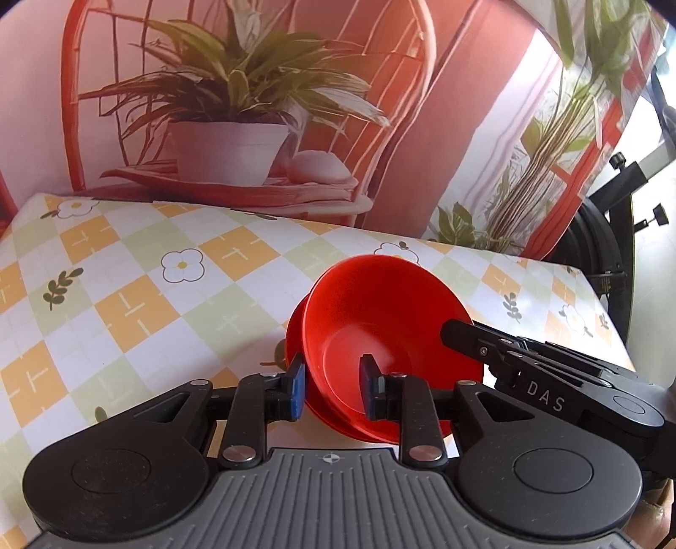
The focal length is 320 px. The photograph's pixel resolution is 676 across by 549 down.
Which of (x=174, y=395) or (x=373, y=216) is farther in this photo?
(x=373, y=216)

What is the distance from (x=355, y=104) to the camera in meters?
0.315

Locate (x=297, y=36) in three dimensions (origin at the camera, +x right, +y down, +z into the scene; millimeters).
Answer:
(-33, -239, 230)

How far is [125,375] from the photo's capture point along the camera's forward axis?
7.07 inches

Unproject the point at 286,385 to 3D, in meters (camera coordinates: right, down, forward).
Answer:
(-0.015, 0.034, 0.101)

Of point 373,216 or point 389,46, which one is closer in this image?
point 389,46

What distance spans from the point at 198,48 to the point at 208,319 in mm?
249

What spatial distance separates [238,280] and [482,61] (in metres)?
0.374

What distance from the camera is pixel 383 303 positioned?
0.668ft

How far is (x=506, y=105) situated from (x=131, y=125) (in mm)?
476

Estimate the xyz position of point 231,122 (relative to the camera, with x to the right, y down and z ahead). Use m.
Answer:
(-0.109, -0.179, 0.300)

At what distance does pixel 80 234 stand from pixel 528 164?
636 mm

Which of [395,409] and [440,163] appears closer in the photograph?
[395,409]

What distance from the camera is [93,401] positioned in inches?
6.25

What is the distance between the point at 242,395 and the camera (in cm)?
8.4

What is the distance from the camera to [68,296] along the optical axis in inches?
7.70

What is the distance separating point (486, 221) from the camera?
1.739ft

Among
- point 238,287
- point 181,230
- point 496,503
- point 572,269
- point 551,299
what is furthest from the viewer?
point 572,269

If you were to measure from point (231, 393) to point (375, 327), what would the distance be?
132 millimetres

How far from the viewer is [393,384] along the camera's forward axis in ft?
0.337

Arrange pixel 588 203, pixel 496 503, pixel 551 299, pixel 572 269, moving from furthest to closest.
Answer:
pixel 588 203 > pixel 572 269 > pixel 551 299 > pixel 496 503

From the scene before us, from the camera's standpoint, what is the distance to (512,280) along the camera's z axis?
1.236 ft

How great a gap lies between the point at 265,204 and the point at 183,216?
126mm
